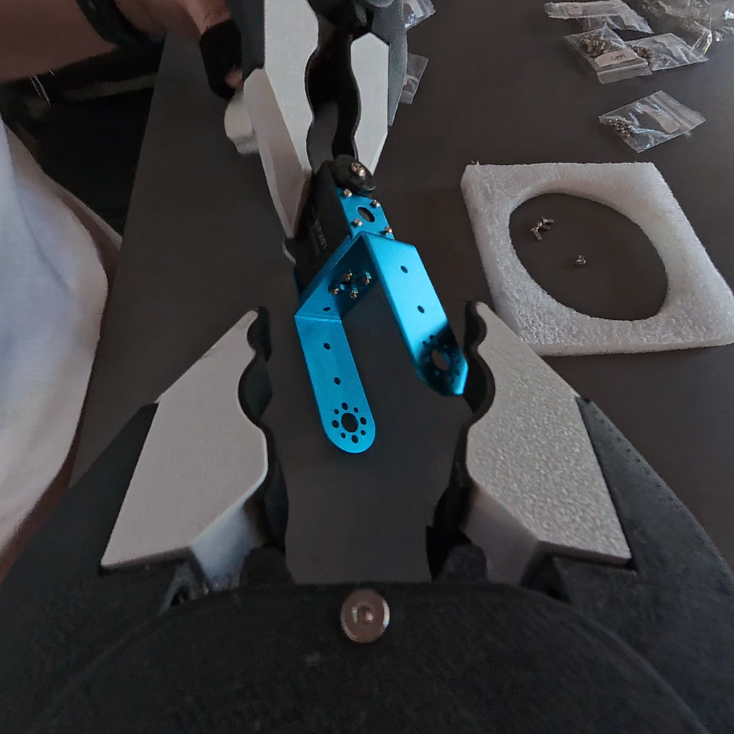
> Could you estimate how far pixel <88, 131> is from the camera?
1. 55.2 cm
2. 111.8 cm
2
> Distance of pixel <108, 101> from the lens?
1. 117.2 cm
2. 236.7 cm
1
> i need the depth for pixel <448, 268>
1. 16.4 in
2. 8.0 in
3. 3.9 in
2
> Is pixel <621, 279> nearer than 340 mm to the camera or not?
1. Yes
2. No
1
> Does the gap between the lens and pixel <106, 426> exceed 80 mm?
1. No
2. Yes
2
